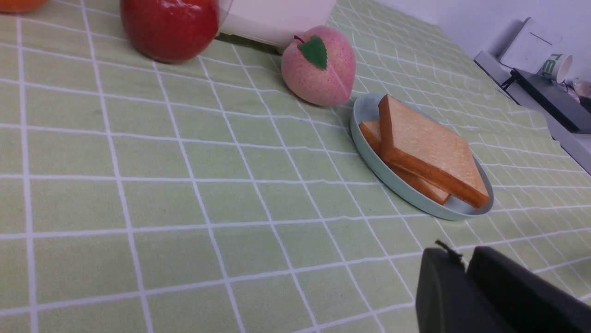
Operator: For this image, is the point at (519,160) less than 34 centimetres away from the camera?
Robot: no
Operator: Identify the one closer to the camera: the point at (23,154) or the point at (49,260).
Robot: point at (49,260)
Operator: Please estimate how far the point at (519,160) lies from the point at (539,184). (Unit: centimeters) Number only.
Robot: 5.2
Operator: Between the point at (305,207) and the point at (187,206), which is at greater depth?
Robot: point at (305,207)
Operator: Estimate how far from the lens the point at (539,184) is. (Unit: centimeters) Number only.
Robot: 64.9
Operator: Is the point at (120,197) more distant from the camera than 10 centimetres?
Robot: yes
